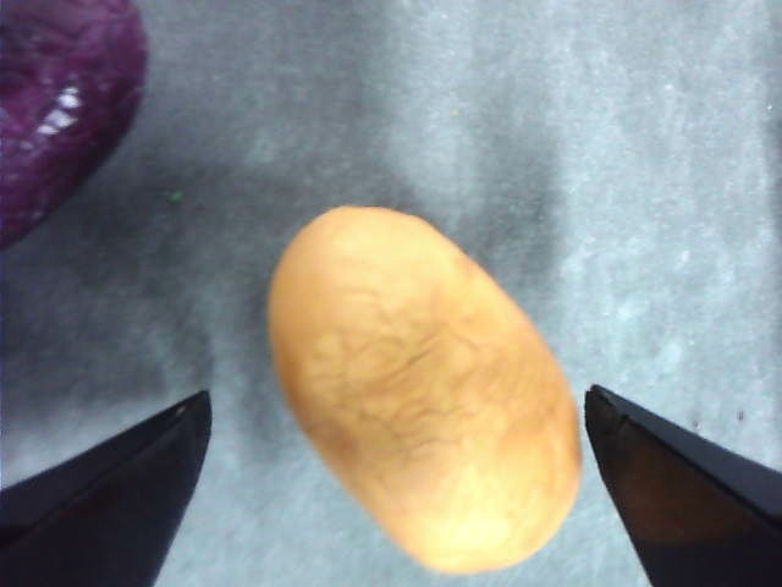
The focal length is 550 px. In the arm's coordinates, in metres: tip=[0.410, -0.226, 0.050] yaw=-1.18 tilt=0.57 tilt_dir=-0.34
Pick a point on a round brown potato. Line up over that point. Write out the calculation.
Round brown potato: pixel (422, 384)
Where the gripper would land: (399, 406)
Error right in the picture: about -0.005 m, after correcting for the viewing angle (in raw pixels, the point is right of the landing spot)
Error up in the picture: about 0.008 m
Picture right, in the arm's axes = (cos(yaw), sin(yaw)) = (cos(-1.18), sin(-1.18)) = (0.381, -0.925)
Picture up, in the arm's axes = (-sin(yaw), cos(yaw)) = (0.925, 0.381)
Move = error right * picture right + error up * picture up = -0.005 * (0.381, -0.925) + 0.008 * (0.925, 0.381) = (0.005, 0.008) m
Goal = tip + move = (0.410, -0.226) + (0.005, 0.008) = (0.415, -0.218) m
Distance to move = sqrt(0.005^2 + 0.008^2) = 0.009 m
Lined up before the move (within 0.02 m)? 0.009 < 0.02, so yes
